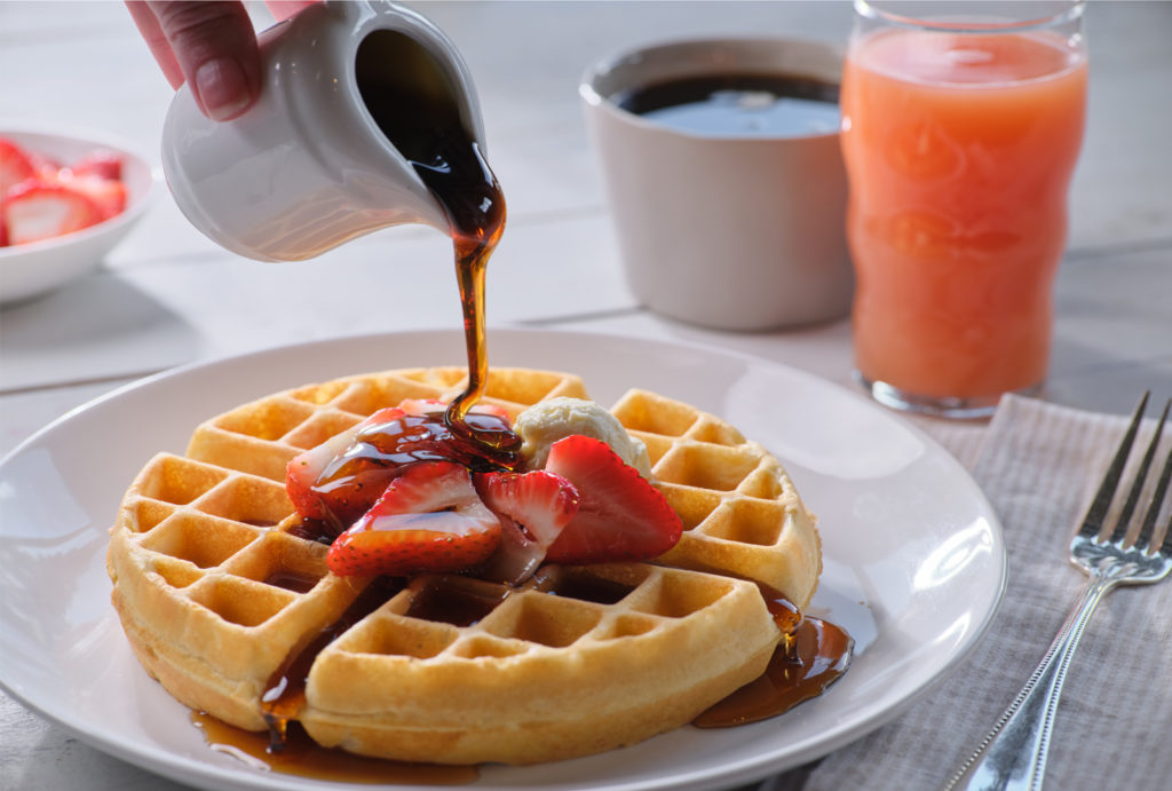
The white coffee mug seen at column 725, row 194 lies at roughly 0.654 m from the camera.
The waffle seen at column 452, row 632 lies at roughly 0.457 m from the camera.
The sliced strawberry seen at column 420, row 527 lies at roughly 0.461 m from the camera.
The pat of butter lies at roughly 0.496 m from the camera.
